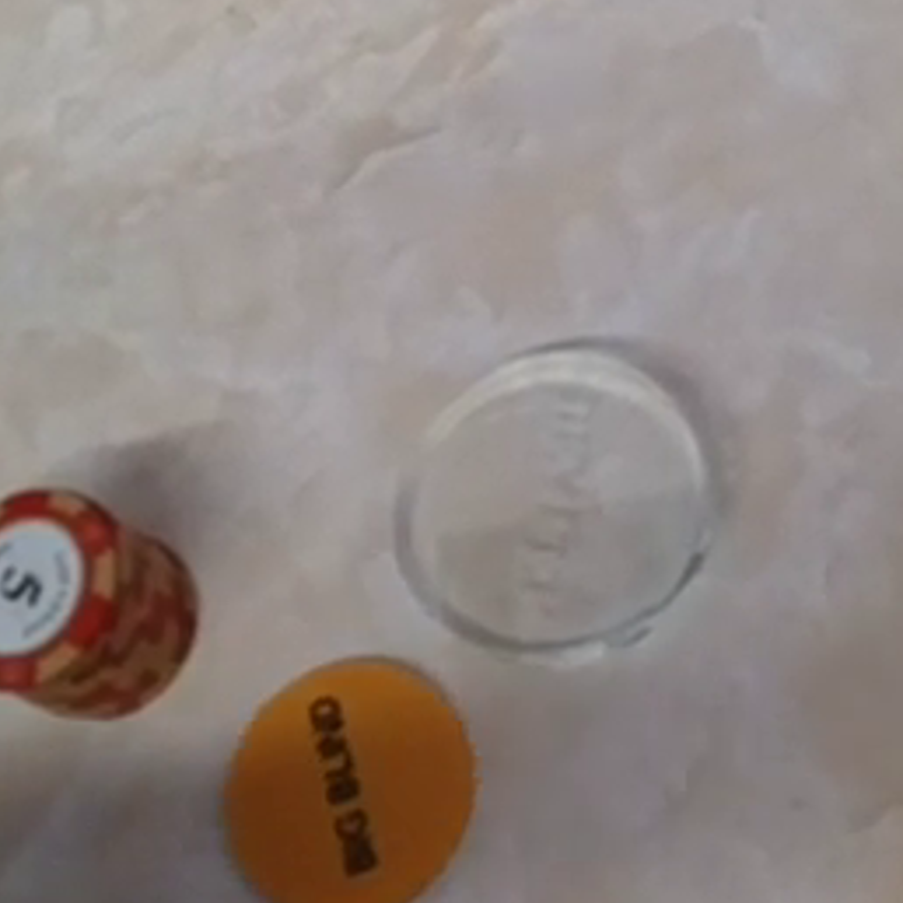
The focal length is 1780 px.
Query: I need the width of the orange button.
Result: Approx. 5.0 centimeters
Query: I'd like the distance from the camera to the orange button.
Result: Approx. 32.6 centimeters
